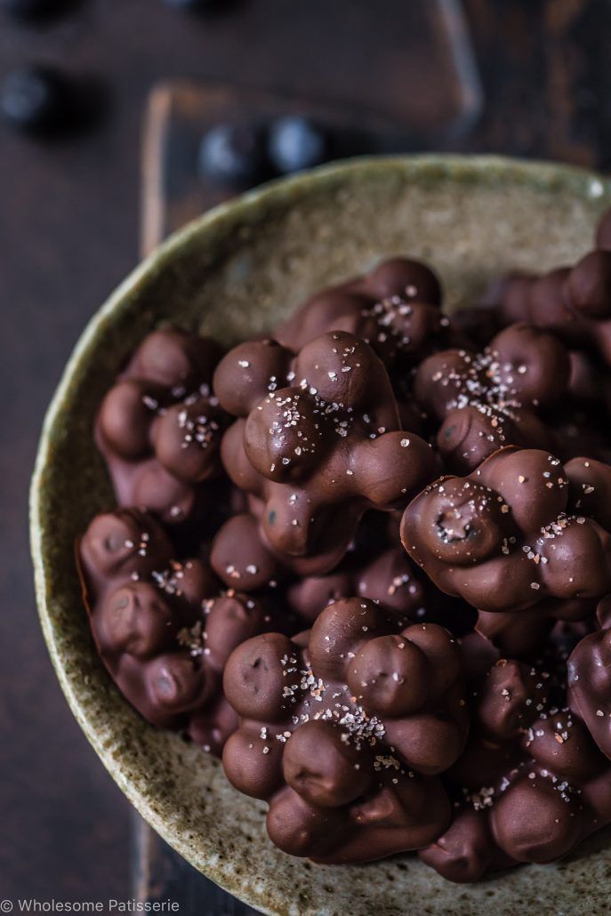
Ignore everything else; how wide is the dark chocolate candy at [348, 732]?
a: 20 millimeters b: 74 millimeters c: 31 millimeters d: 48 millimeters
d
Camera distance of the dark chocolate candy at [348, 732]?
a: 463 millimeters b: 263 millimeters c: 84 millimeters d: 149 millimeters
b
